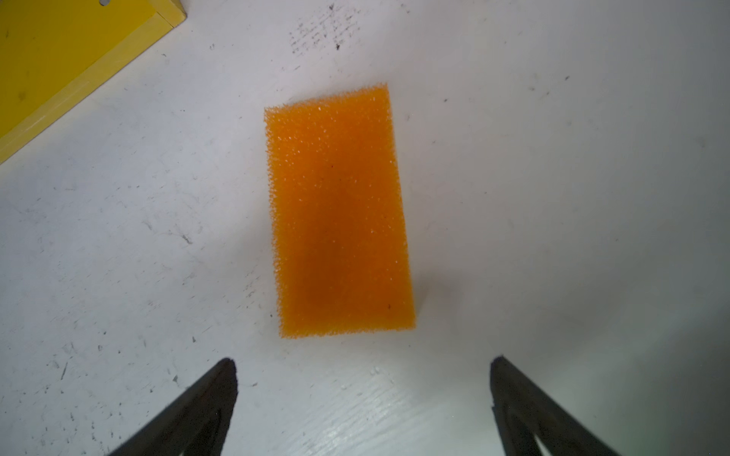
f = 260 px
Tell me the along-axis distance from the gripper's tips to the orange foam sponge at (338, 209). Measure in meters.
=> 0.057
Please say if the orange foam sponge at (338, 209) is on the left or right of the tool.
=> left
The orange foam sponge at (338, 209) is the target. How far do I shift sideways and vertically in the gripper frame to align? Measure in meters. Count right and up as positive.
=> [-0.014, 0.037]
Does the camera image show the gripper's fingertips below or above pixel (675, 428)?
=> above
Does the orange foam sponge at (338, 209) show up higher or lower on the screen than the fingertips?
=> higher
